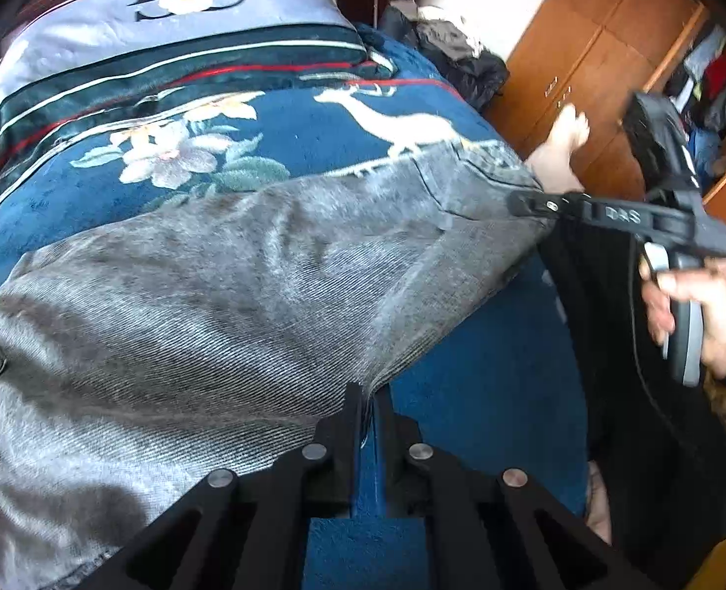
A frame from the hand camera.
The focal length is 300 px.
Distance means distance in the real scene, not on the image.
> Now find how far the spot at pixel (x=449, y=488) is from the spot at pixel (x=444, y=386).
130mm or so.
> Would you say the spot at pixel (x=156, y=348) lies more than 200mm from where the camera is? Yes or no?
no
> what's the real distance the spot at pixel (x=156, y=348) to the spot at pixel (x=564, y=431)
roughly 293mm
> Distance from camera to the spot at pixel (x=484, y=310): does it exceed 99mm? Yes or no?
yes
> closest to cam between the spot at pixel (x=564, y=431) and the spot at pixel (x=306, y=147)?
It's the spot at pixel (x=564, y=431).
